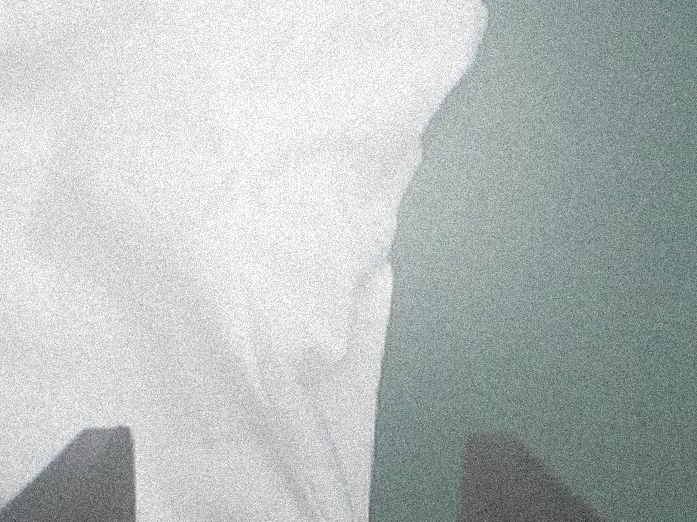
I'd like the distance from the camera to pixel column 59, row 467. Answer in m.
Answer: Looks like 0.104 meters.
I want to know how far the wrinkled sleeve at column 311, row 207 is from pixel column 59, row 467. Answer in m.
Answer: Somewhere around 0.210 meters.
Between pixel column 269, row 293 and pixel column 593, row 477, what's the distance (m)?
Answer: Straight line: 0.116 meters.
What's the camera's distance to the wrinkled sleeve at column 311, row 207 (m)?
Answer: 0.310 meters, roughly.
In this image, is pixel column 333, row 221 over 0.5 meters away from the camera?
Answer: No.
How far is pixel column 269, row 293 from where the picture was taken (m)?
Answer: 0.314 meters, roughly.
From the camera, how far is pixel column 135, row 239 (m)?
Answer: 0.318 meters from the camera.
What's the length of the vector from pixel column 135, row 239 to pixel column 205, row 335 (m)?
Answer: It comes to 0.039 meters.
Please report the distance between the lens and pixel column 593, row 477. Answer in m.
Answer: About 0.317 meters.
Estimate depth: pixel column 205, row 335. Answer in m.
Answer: That's 0.319 meters.
